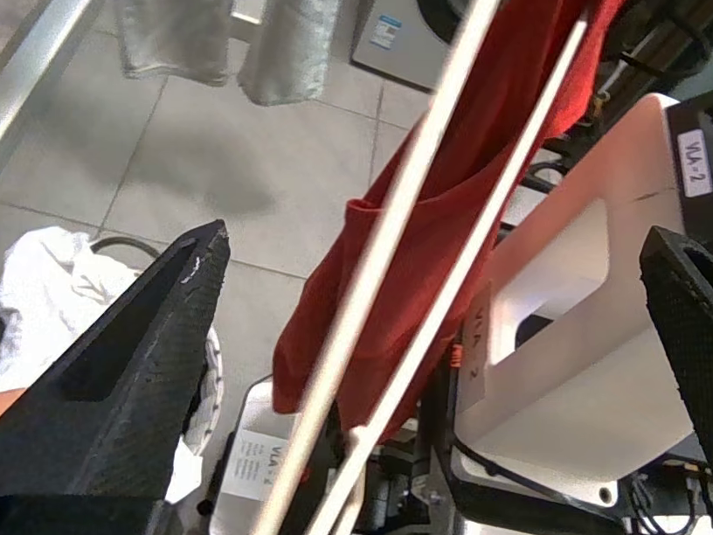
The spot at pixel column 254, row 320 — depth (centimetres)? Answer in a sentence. The distance between the lens and the spot at pixel column 254, row 320 is 136.8 centimetres.
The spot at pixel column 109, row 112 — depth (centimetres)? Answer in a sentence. The distance between the lens and the spot at pixel column 109, row 112 is 154.9 centimetres.
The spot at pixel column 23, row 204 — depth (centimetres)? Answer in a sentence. The distance between the lens and the spot at pixel column 23, row 204 is 135.3 centimetres.
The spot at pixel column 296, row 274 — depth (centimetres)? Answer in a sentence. The distance between the lens and the spot at pixel column 296, row 274 is 146.2 centimetres.
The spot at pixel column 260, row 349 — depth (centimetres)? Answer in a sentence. The distance between the lens and the spot at pixel column 260, row 349 is 133.0 centimetres.
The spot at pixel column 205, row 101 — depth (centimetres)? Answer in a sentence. The distance between the lens and the spot at pixel column 205, row 101 is 165.6 centimetres.
